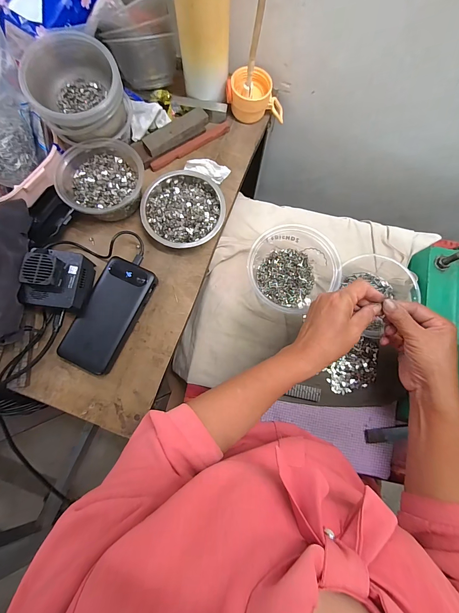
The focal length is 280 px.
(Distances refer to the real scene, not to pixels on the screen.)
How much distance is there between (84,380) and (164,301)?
0.511 ft

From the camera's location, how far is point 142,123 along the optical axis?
0.442 m

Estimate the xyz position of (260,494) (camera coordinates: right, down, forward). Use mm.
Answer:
(26, 156, 232)

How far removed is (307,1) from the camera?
0.378 metres

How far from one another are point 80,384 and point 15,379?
0.271ft

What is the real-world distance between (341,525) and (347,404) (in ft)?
0.661

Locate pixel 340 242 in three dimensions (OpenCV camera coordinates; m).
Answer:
(0.194, -0.112, 0.490)

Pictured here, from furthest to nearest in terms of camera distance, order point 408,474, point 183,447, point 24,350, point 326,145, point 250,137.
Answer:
point 326,145, point 250,137, point 24,350, point 408,474, point 183,447

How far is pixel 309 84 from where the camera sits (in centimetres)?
47.4

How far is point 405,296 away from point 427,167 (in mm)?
306

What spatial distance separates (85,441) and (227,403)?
0.844 metres

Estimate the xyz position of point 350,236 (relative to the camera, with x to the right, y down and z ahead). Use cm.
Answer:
(21.0, -12.2, 48.8)

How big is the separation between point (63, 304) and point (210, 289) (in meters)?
0.209

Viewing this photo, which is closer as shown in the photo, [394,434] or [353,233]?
[394,434]

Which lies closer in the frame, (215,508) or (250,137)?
(215,508)

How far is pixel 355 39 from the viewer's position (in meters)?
0.396

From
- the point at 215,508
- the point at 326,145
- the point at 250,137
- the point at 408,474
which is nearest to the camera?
the point at 215,508

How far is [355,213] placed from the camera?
71.5 centimetres

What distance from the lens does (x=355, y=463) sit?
0.402m

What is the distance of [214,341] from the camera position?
0.432m

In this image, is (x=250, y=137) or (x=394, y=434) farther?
(x=250, y=137)

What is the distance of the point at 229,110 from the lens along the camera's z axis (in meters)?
0.474

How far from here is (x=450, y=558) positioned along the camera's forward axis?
11.03 inches
